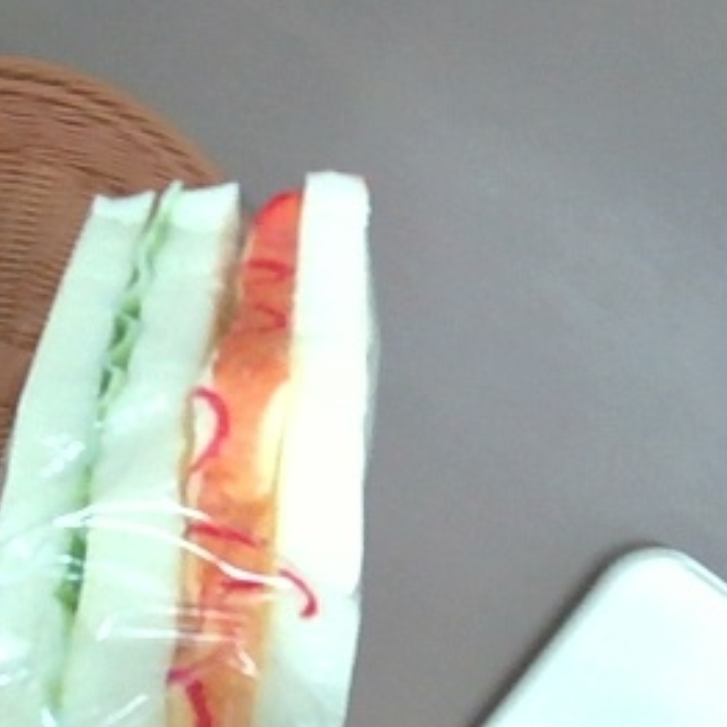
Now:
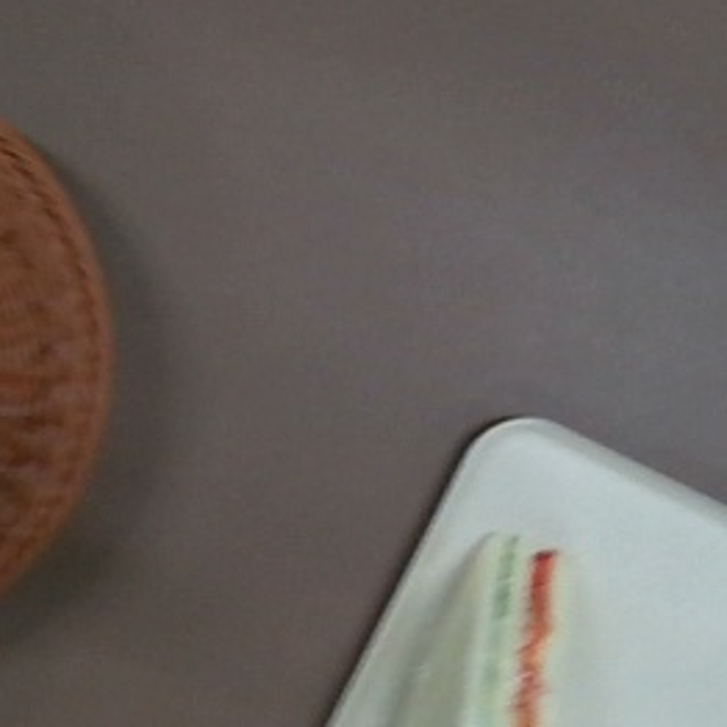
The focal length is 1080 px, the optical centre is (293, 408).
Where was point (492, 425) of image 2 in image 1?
[634, 549]
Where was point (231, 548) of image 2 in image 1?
hidden
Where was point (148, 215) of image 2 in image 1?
hidden
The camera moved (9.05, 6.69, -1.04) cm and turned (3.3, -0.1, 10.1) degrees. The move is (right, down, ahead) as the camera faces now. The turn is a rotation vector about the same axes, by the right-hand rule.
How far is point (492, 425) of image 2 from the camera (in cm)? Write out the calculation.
In image 1: (634, 549)
Lens distortion: small
Corrected for the turn = (634, 549) rotated by (-3.3, 0.1, -10.1) degrees = (664, 550)
Disparity in x = 664 - 492 = 172 px
Pixels from centre = 664 - 293 = 371 px
Depth = (focal length * move right - pixels from centre * move ahead) / disparity = (1080 * 9.05 - 371 * (-1.04)) / 172 = (9774 - (-385.84)) / 172 = 10159.84 / 172 = 59.1 cm
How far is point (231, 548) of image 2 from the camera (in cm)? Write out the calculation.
In image 1: hidden, so can't triangulate
Depth by eye ~ 58.4 cm
